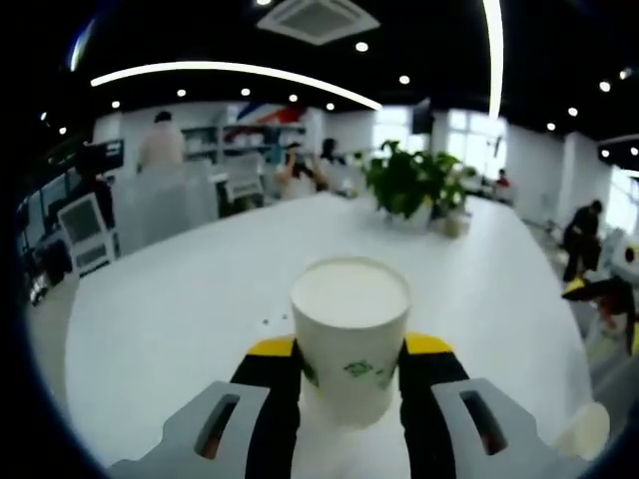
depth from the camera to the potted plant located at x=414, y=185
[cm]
58.9 centimeters
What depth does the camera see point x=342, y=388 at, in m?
0.079 meters
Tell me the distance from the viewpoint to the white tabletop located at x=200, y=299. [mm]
341 millimeters
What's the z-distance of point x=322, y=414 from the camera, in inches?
3.6 inches
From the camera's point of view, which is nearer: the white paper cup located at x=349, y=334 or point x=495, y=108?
the white paper cup located at x=349, y=334
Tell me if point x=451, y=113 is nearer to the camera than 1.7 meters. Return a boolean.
false
